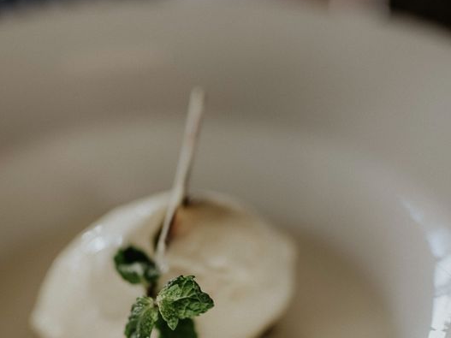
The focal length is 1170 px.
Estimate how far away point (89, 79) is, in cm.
40.1
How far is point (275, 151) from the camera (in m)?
0.389
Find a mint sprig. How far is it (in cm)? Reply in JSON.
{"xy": [182, 300], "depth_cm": 29.5}
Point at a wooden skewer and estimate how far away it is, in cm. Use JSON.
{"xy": [182, 169], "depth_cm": 33.7}
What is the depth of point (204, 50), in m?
0.407
